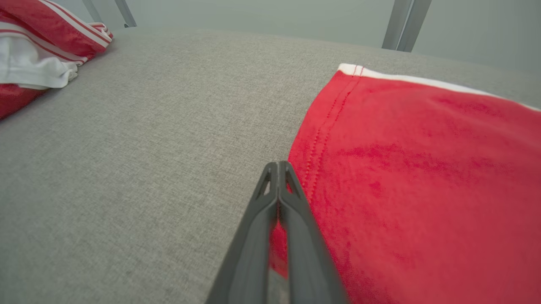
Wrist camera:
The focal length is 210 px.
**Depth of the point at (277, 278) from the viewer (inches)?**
4.0 inches

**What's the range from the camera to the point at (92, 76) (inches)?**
10.7 inches

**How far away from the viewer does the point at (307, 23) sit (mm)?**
568 millimeters

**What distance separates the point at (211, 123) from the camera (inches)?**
7.2 inches

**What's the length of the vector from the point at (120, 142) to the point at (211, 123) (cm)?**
8.2 centimeters

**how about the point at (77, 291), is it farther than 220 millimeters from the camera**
no

